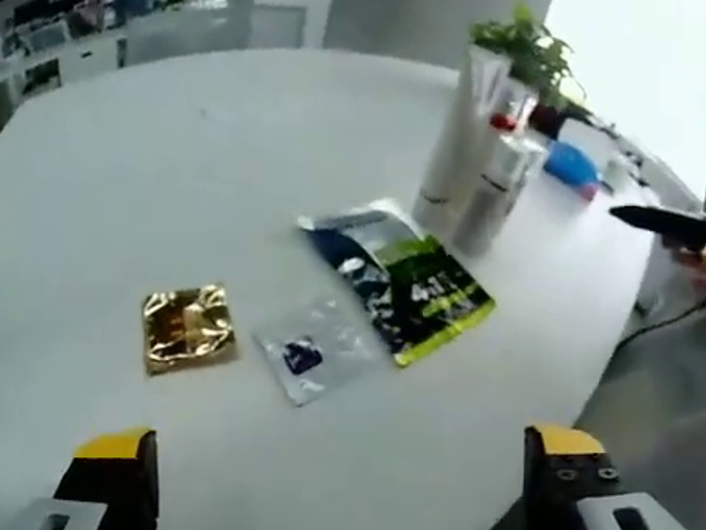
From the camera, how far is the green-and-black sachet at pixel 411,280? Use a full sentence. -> In this image, the depth of the green-and-black sachet at pixel 411,280 is roughly 27.2 centimeters.
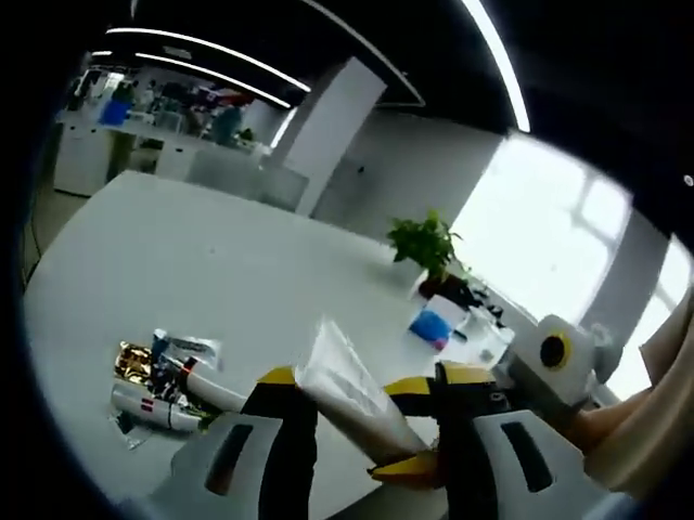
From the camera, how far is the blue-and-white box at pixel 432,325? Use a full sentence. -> In this image, the depth of the blue-and-white box at pixel 432,325 is roughly 68.1 centimeters.
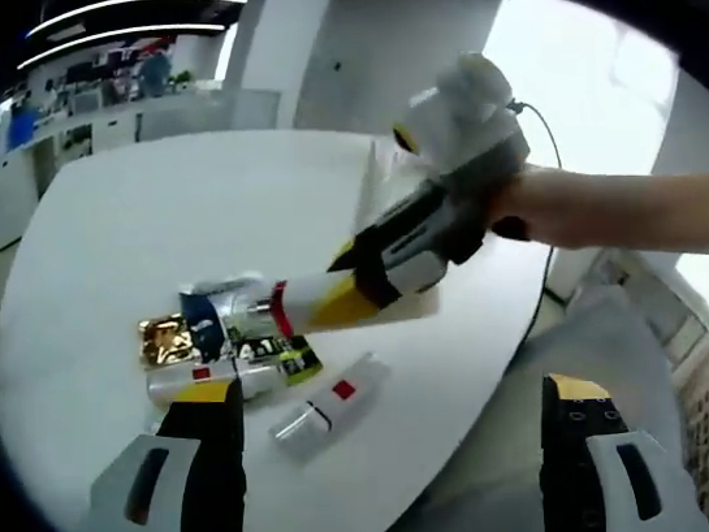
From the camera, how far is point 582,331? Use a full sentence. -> In this image, the depth of point 582,331 is roughly 25.5 centimeters.
